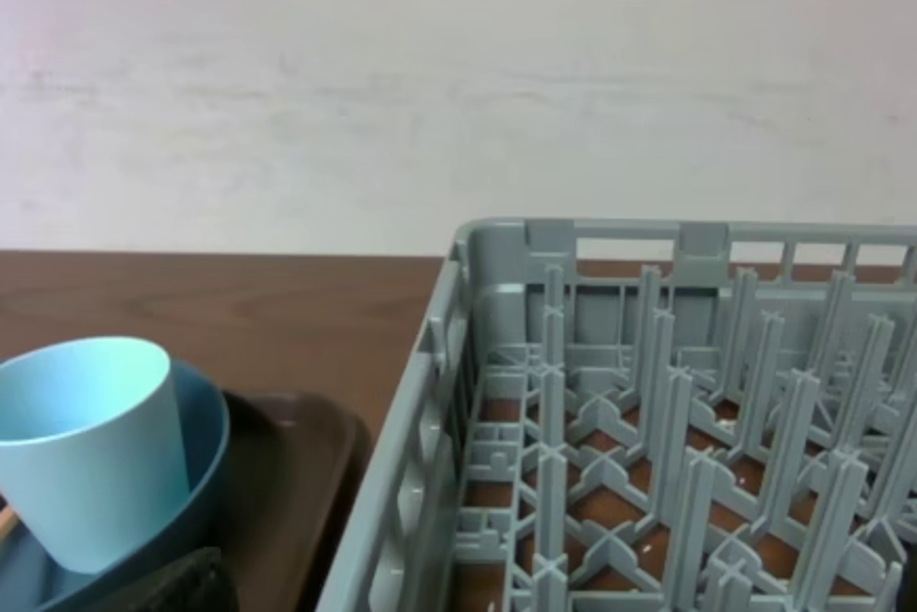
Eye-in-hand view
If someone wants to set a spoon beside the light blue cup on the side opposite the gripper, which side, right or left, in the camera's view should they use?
Left.

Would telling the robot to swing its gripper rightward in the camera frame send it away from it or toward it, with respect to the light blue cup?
Away from it.

